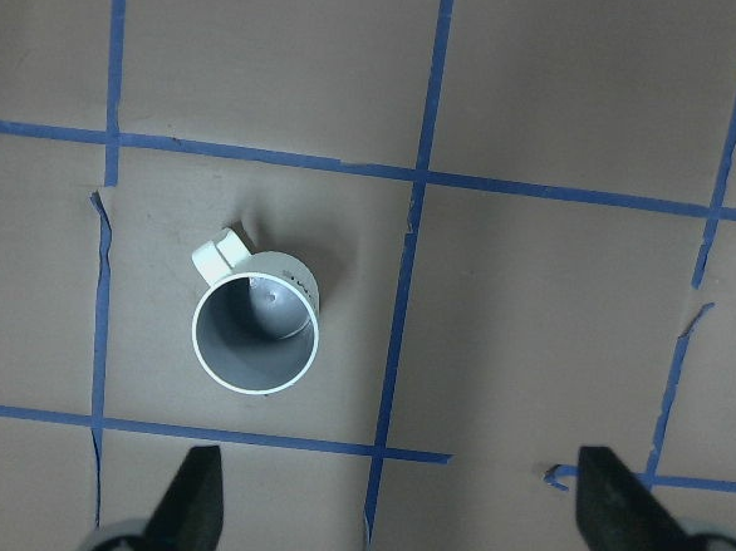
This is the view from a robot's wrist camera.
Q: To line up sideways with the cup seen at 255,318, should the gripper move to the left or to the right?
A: left
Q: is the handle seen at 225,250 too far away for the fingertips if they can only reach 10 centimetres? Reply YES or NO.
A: YES.
